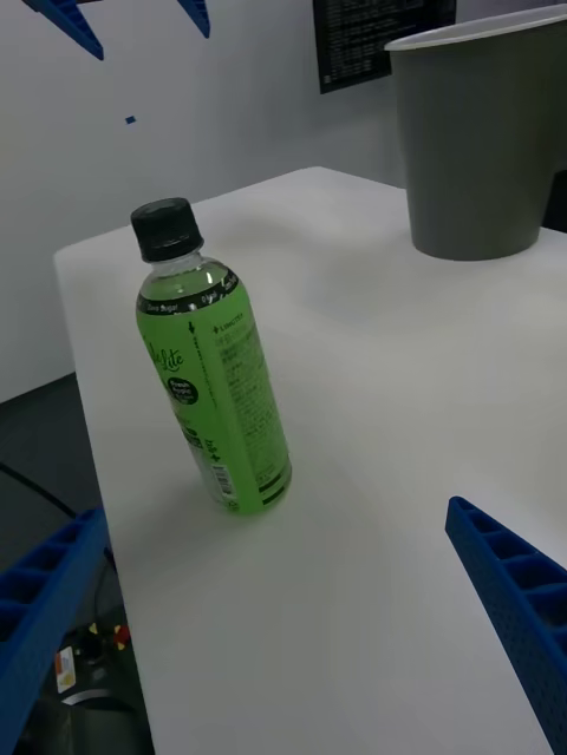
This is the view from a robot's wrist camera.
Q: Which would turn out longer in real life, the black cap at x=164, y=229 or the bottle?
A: The bottle.
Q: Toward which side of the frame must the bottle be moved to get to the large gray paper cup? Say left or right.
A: Right.
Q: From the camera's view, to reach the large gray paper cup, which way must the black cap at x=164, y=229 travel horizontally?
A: Right.
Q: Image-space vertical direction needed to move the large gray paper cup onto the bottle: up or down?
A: Down.
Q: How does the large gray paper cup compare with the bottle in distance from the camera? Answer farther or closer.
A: Farther.
